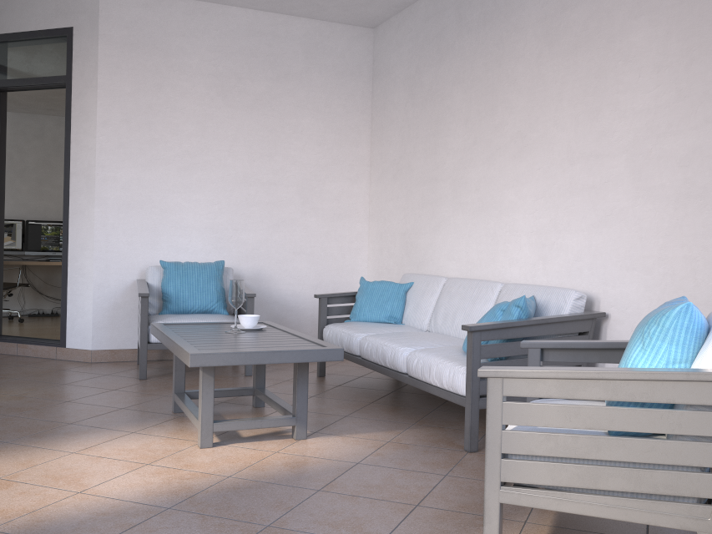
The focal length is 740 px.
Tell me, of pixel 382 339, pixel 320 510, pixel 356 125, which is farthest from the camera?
pixel 356 125

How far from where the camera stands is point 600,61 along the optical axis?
12.6 feet

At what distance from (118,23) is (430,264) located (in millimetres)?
3037

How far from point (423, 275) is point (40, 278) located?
6.77 metres

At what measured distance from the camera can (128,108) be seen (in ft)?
19.1

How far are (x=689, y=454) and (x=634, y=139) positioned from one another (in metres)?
2.03

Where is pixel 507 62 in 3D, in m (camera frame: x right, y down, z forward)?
(0.96, -1.29, 4.62)

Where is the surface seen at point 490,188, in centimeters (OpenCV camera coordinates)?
(88, -51, 479)

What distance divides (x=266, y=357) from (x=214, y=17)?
3.73 meters

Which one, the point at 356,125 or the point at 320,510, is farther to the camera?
the point at 356,125

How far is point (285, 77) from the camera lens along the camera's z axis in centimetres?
628

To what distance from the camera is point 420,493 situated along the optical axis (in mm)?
2879

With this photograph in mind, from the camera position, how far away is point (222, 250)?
20.1ft

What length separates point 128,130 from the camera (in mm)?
5825

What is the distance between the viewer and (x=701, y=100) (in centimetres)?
322

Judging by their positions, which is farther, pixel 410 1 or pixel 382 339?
pixel 410 1

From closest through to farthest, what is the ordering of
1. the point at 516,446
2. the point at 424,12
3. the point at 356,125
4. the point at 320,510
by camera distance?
1. the point at 516,446
2. the point at 320,510
3. the point at 424,12
4. the point at 356,125

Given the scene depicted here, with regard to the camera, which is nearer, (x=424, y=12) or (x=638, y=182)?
(x=638, y=182)

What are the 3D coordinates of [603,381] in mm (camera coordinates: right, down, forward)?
(696, 323, 2067)

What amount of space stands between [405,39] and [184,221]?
2.32 m

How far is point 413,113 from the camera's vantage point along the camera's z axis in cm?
583

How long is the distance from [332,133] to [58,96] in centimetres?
401

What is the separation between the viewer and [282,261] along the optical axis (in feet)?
20.8
